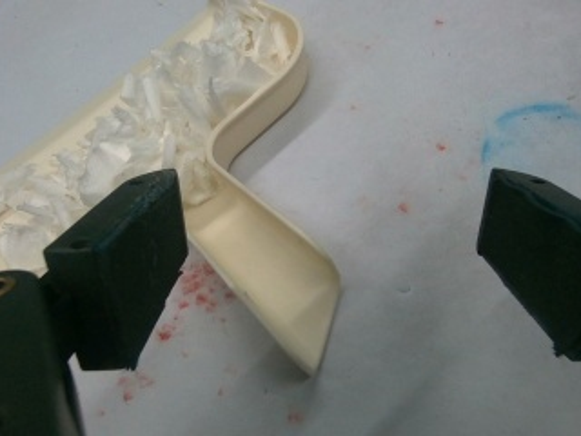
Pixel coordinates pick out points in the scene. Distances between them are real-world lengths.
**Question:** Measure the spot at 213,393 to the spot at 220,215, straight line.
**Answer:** 6.4 cm

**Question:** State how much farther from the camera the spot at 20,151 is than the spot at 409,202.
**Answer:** 7.8 cm

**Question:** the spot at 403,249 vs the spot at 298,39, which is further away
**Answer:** the spot at 298,39

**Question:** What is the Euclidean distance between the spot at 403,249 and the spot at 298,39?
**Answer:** 10.0 cm

